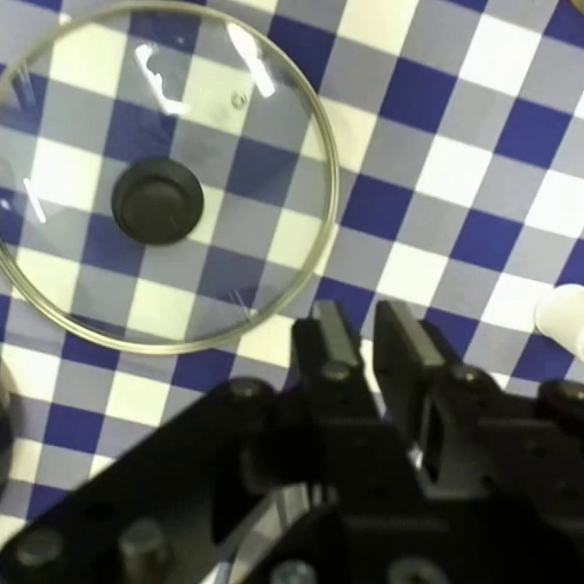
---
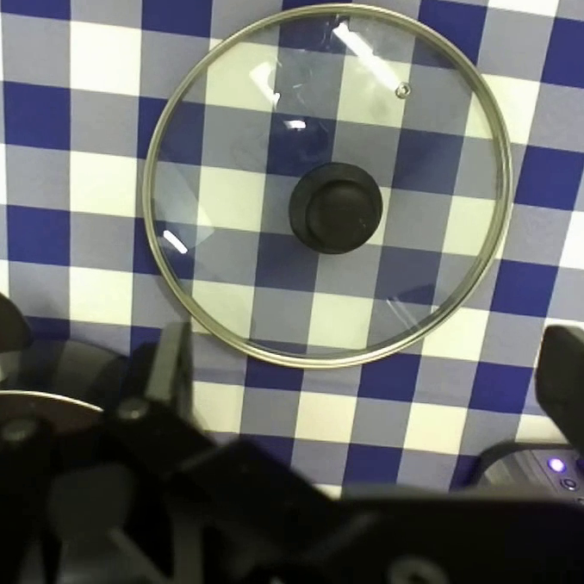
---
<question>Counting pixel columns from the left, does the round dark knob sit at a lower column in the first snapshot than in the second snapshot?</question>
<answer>yes</answer>
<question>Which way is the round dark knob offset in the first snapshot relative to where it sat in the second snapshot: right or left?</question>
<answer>left</answer>
